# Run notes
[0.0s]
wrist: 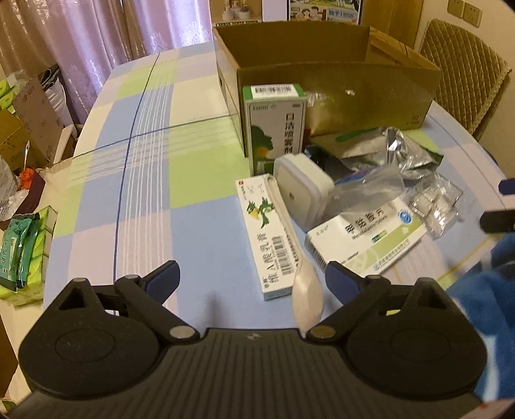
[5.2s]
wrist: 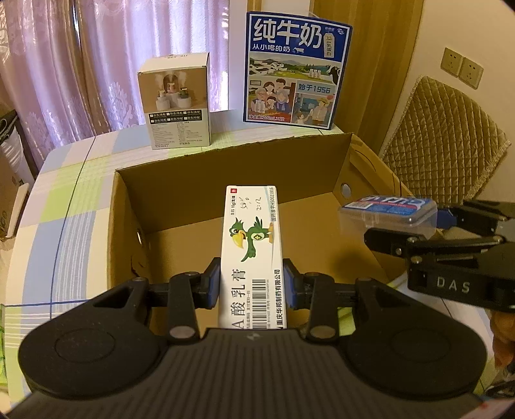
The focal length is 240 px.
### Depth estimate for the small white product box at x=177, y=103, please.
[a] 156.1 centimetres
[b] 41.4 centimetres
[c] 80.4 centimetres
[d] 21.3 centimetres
[b]

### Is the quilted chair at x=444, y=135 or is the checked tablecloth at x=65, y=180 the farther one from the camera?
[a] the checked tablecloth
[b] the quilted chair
[b]

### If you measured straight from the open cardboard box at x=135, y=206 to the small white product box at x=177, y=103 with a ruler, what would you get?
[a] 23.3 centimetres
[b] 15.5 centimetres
[a]

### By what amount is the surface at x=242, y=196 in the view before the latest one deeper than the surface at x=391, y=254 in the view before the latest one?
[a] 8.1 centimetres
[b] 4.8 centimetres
[b]

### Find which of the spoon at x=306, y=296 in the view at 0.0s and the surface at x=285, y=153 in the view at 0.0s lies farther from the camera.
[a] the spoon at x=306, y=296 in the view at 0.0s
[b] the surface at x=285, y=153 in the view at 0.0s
[b]

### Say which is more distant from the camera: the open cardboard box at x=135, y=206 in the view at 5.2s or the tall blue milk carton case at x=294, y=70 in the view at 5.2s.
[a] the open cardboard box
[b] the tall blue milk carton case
[b]

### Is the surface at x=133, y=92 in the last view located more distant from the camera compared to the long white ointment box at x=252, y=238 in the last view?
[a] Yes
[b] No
[a]

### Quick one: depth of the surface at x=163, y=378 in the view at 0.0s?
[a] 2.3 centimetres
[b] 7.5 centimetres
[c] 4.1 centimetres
[c]

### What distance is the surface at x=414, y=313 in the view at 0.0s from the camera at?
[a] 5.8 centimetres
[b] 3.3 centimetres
[a]

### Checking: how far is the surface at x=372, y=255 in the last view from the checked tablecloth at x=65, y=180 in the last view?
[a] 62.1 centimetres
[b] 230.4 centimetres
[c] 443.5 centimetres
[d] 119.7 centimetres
[a]

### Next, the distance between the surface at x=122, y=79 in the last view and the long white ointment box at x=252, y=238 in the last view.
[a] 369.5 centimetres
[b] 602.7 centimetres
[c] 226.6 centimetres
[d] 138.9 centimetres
[d]

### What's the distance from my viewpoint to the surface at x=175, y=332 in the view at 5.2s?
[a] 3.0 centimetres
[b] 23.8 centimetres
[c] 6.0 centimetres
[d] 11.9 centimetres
[c]

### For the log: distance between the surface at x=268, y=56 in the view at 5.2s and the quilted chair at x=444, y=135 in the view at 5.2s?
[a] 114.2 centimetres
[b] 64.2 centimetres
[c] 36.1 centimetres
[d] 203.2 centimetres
[b]

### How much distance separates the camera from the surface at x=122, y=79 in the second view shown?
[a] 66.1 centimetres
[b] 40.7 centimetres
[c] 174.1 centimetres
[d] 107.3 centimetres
[d]

